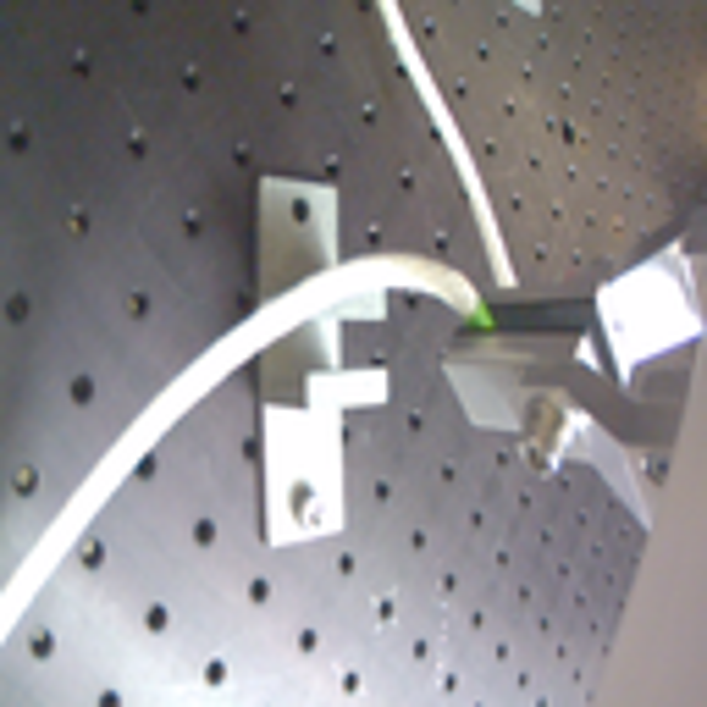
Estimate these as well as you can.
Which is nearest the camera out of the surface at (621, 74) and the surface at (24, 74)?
surface at (24, 74)
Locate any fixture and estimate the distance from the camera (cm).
(289, 234), 19 cm
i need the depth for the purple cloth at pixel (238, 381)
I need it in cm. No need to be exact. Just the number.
No purple cloth in this image.
